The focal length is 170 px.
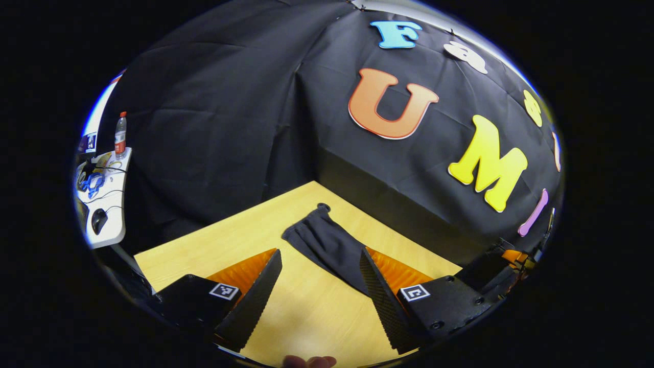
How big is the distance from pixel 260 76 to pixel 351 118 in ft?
1.443

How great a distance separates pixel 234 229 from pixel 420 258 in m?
0.674

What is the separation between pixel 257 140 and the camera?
0.675m

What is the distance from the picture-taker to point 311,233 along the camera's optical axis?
43.6 centimetres

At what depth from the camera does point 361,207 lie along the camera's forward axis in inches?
27.03

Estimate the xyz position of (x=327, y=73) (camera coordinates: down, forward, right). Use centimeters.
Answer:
(-55.3, 54.5, 0.6)

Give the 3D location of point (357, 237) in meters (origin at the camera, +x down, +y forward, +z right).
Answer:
(0.196, 0.531, 0.108)

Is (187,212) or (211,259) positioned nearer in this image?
(211,259)

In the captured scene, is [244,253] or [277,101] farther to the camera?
[277,101]

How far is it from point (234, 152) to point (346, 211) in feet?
1.865

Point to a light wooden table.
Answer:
(214, 245)

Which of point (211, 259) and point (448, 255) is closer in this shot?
point (211, 259)

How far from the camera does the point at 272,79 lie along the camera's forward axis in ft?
1.757

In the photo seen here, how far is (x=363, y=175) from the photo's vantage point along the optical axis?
615 mm

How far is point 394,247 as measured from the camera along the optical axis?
54.5 cm

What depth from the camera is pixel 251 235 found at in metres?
0.369

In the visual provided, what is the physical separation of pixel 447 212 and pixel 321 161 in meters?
0.579

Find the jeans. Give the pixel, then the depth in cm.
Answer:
(327, 240), 41.9 cm

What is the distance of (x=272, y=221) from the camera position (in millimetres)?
448

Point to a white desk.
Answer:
(104,204)
